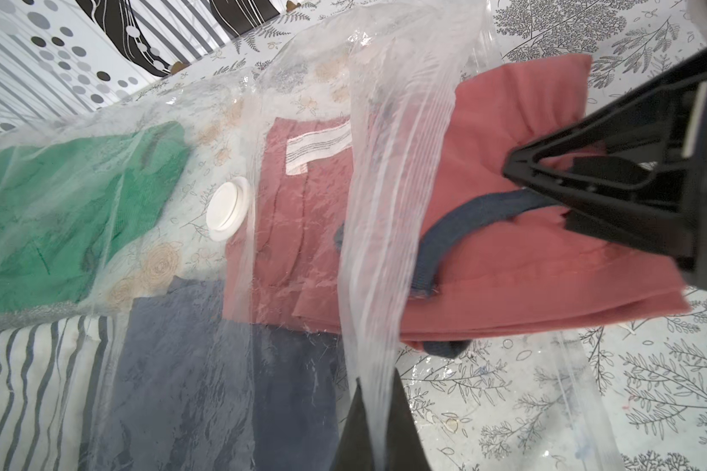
Measure the valve disc at [227, 209] for me, longest side. Spell it out.
Six centimetres.
Camera distance of the green open-weave garment at [51, 209]? Spell it out.
Twenty-eight centimetres.
Can you tell how far the valve disc at [227, 209] is from the camera? Spell it out.
Twenty-four centimetres.
